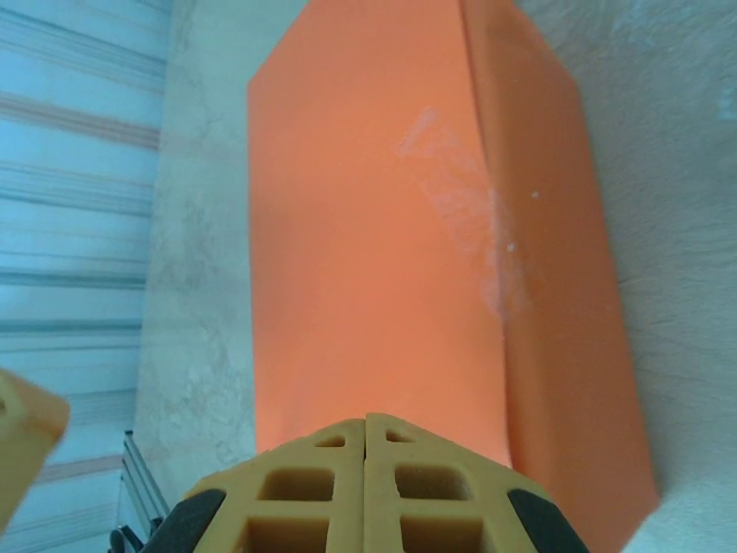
Which is the far one, the surface at (324, 438) or the surface at (108, 32)?
A. the surface at (324, 438) B. the surface at (108, 32)
B
Identify whichever of the surface at (549, 336) and the surface at (652, 346) lies farther from the camera.
A. the surface at (652, 346) B. the surface at (549, 336)
A
At what distance from the camera does the surface at (417, 118) appear?
A. 27 centimetres B. 7 centimetres C. 53 centimetres D. 14 centimetres
D
How far is the surface at (324, 438) from the surface at (417, 118)?
A. 6 centimetres B. 10 centimetres
B
